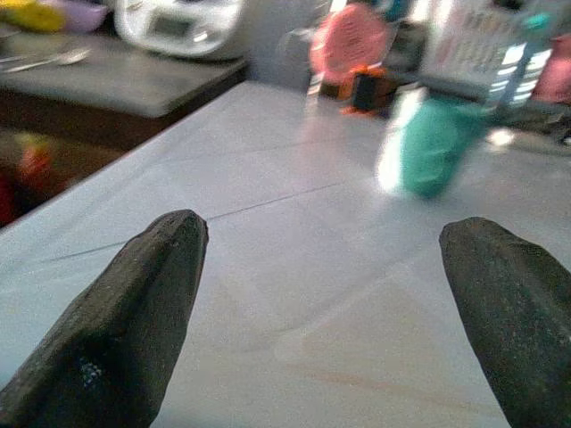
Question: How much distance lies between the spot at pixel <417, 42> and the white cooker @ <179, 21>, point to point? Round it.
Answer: 0.55 m

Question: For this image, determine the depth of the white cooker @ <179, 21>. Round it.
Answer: 0.86 m

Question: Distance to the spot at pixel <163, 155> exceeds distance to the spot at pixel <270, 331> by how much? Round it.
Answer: 0.17 m

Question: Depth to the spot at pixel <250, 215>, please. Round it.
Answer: 0.28 m

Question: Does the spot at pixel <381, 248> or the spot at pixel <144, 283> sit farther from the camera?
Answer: the spot at pixel <381, 248>

